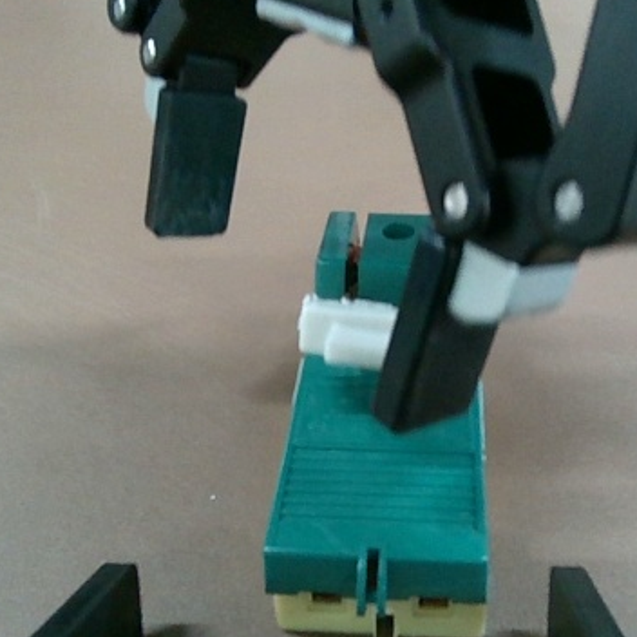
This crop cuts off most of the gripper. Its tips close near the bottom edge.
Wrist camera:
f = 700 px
Wrist image vertical direction from the gripper axis for the white lever @ (346, 328): up
